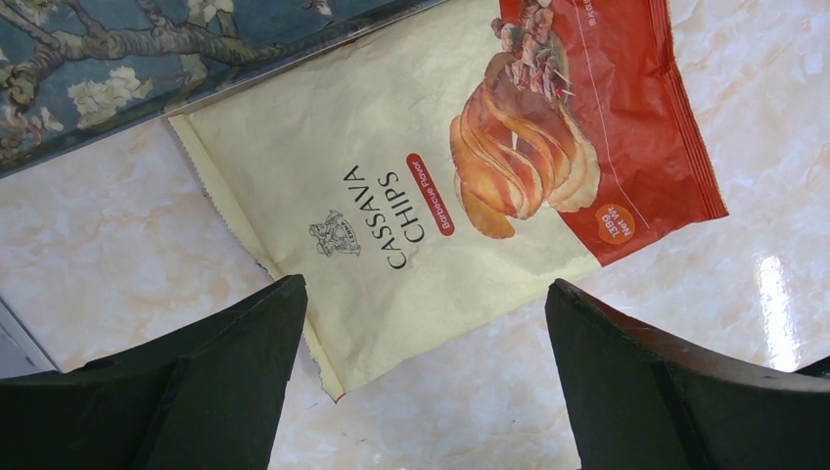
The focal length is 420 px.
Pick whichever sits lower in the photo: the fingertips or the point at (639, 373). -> the point at (639, 373)
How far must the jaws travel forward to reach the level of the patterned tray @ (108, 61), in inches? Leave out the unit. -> 5.3
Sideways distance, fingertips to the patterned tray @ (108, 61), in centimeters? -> 17.0 left
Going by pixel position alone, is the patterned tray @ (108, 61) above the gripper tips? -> yes
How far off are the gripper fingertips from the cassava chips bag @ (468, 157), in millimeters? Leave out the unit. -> 122
